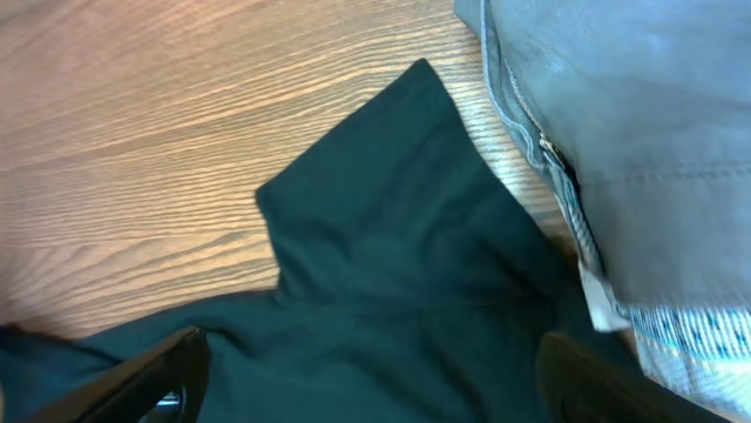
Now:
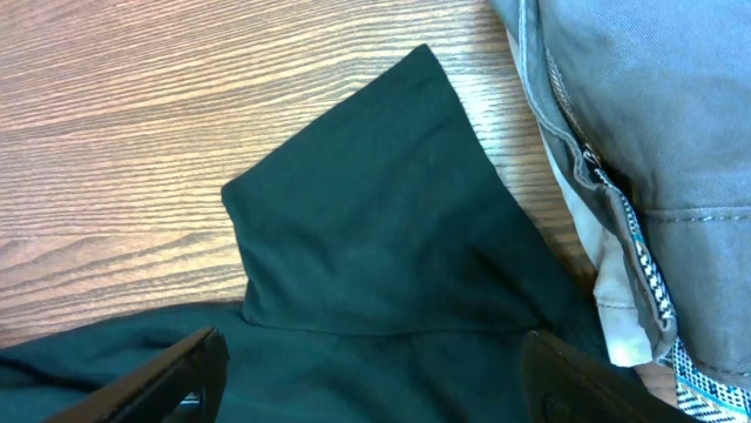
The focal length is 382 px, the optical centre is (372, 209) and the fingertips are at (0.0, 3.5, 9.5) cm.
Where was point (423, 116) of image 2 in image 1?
[423, 120]
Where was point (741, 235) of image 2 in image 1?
[636, 193]
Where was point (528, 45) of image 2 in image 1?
[490, 57]
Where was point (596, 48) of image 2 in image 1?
[534, 58]
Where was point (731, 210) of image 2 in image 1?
[629, 174]
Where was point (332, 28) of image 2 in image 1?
[343, 50]
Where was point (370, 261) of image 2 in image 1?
[382, 249]
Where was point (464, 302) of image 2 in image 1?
[466, 282]
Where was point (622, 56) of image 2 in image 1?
[551, 64]
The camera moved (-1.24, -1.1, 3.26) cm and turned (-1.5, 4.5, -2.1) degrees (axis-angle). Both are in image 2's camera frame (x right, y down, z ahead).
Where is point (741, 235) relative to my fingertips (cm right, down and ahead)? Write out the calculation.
Match in image 1: (636, 193)
Lens distortion: small
Corrected for the turn = (636, 193) rotated by (1.5, -4.5, 2.1) degrees = (595, 193)
Disparity in x = 595 - 741 = -146 px
Pixels from centre = 595 - 372 = 223 px
Depth = (focal length · move right - pixels from centre · move ahead) / disparity = (382 · (-1.24) - 223 · 3.26) / (-146) = (-473.68 - 726.98) / (-146) = -1200.66 / (-146) = 8.2 cm
Right of the camera = (x - centre x) · depth / focal length = (741 - 372) · 8.2 / 382 = 7.9 cm
Down from the camera = (y - centre y) · depth / focal length = (235 - 209) · 8.2 / 382 = 0.6 cm
Offset = (right, down, depth) - fingertips = (7.9, 0.6, 8.2) - (0.0, 3.5, 9.5) = (7.9, -2.9, -1.3) cm
Between the fingers? no
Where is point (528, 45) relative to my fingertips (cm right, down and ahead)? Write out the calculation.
Match in image 1: (490, 57)
Lens distortion: small
Corrected for the turn = (490, 57) rotated by (1.5, -4.5, 2.1) degrees = (464, 53)
Disparity in x = 464 - 528 = -64 px
Pixels from centre = 464 - 372 = 92 px
Depth = (focal length · move right - pixels from centre · move ahead) / disparity = (382 · (-1.24) - 92 · 3.26) / (-64) = (-473.68 - 299.92) / (-64) = -773.6 / (-64) = 12.1 cm
Right of the camera = (x - centre x) · depth / focal length = (528 - 372) · 12.1 / 382 = 4.9 cm
Down from the camera = (y - centre y) · depth / focal length = (45 - 209) · 12.1 / 382 = -5.2 cm
Offset = (right, down, depth) - fingertips = (4.9, -5.2, 12.1) - (0.0, 3.5, 9.5) = (4.9, -8.7, 2.6) cm
Between the fingers? no
